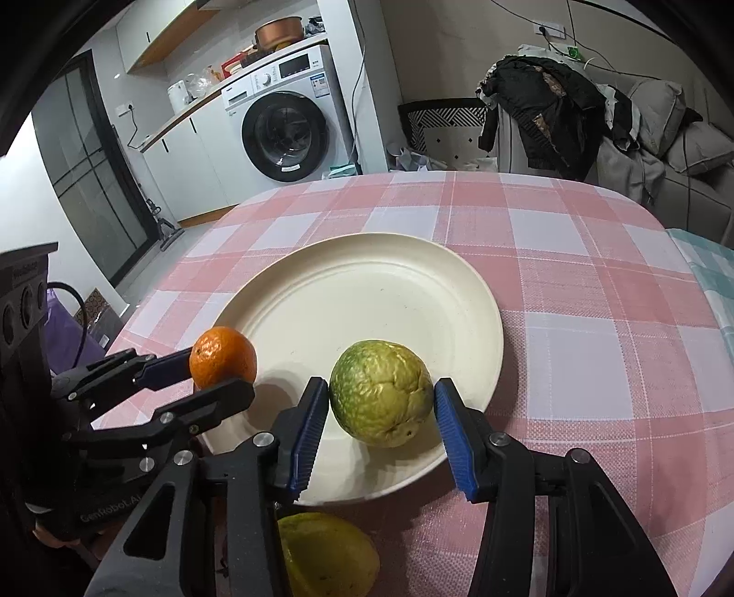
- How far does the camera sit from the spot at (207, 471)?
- 6.3 centimetres.
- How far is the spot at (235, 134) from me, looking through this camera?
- Around 131.2 centimetres.
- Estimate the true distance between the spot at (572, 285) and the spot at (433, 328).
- 13.0 centimetres or so.
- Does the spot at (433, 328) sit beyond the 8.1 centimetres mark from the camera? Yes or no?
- yes
